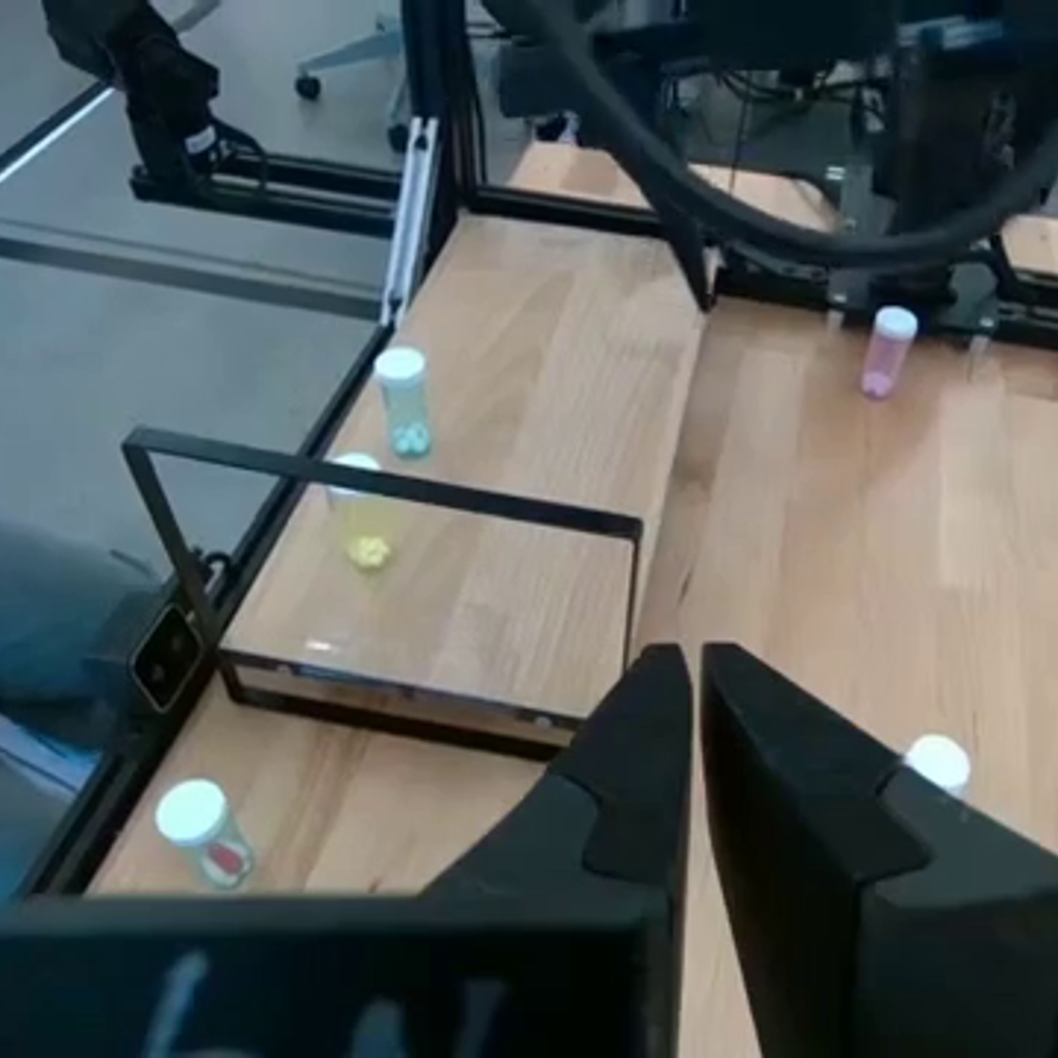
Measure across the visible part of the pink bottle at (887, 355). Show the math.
Real size: about 6.2 cm
Edges: (877, 396), (899, 311)
Apparent size = sqrt((899 - 877)^2 + (396 - 311)^2) = 88 px
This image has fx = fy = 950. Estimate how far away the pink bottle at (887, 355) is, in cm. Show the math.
Depth = focal length * real size / apparent size = 950 * 6.2 / 88 = 66.9 cm
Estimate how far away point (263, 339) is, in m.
2.125
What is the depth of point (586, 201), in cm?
76.1
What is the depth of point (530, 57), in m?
0.286
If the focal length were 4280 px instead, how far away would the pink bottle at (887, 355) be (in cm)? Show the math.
Depth = focal length * real size / apparent size = 4280 * 6.2 / 88 = 301.5 cm
